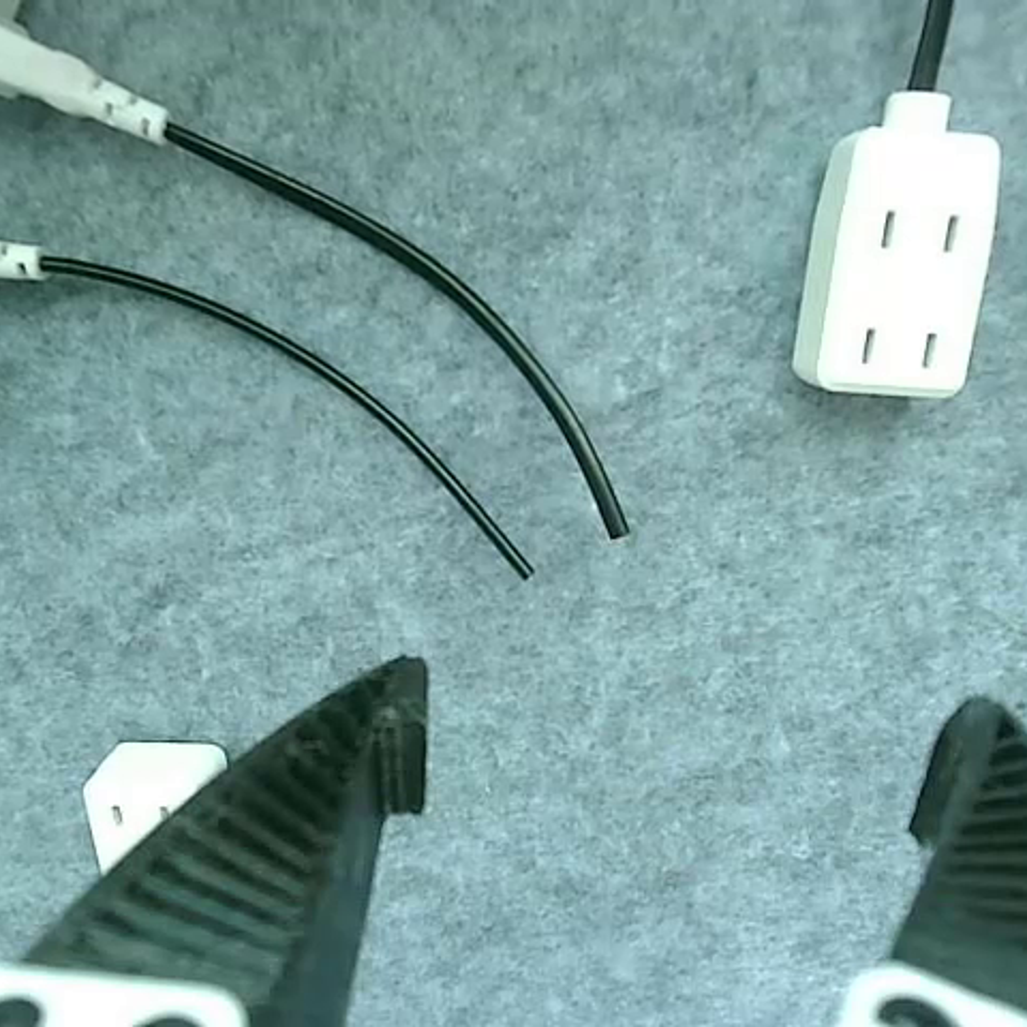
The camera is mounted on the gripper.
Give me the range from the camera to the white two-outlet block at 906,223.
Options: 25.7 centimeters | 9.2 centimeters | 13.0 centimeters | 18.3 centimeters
18.3 centimeters

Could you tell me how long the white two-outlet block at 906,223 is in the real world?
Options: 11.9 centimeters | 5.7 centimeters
5.7 centimeters

